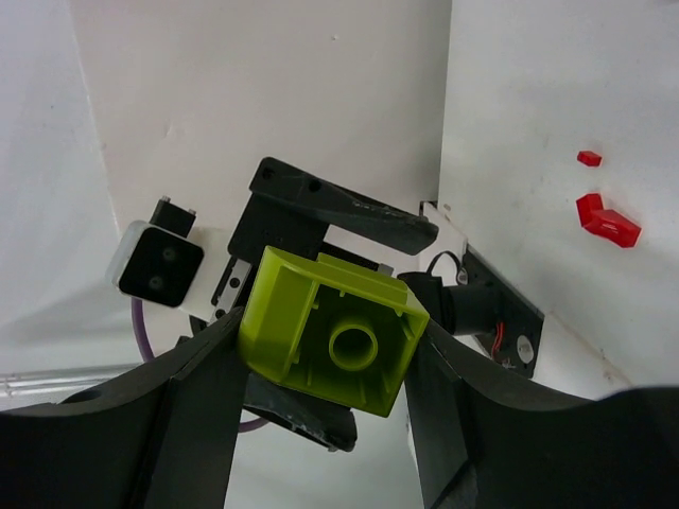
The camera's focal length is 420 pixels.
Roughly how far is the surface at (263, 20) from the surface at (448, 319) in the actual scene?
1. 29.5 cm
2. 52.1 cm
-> 2
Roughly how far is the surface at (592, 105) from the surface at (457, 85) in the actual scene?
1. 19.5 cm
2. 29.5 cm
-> 2
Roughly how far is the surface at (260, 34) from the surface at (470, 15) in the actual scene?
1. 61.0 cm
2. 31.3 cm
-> 2
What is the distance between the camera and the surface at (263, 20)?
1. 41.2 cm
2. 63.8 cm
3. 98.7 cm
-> 2
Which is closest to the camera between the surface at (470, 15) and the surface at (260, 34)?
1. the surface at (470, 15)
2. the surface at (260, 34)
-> 1
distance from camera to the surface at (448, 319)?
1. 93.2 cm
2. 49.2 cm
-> 2
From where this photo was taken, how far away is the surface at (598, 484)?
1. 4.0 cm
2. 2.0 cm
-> 1
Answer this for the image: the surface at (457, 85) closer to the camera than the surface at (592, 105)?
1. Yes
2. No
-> 2
